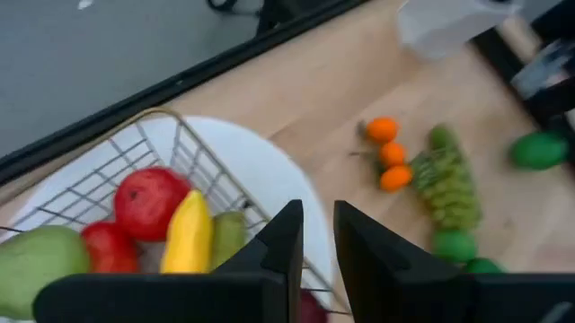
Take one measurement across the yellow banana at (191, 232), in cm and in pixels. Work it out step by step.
Physical span ~ 3.6 cm
Edge pixels: (168, 230), (212, 234)
Span in pixels = sqrt((212 - 168)**2 + (234 - 230)**2) = 44 px
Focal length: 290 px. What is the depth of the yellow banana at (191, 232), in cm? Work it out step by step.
Distance = focal length * physical span / span in pixels = 290 * 3.6 / 44 = 23.7 cm
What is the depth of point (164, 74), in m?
1.26
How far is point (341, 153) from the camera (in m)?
0.44
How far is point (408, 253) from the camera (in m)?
0.07
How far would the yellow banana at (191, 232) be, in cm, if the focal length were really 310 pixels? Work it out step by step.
Distance = focal length * physical span / span in pixels = 310 * 3.6 / 44 = 25.4 cm
